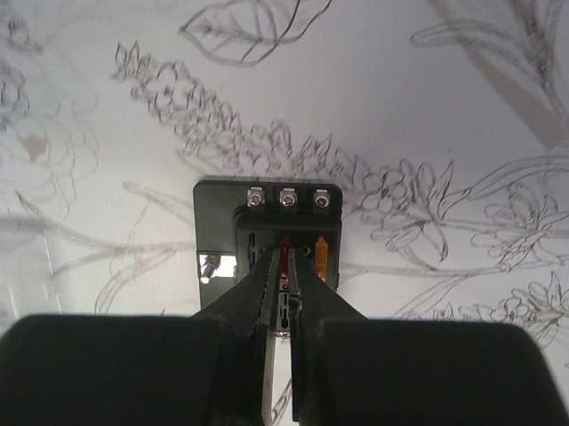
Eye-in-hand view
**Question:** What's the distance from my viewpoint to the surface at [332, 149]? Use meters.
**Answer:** 0.160 metres.

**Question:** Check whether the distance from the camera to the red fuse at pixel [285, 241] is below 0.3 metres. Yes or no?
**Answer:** Yes.

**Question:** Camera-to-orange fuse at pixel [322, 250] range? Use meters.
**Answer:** 0.157 metres.

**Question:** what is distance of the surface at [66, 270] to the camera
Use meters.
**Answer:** 0.186 metres.

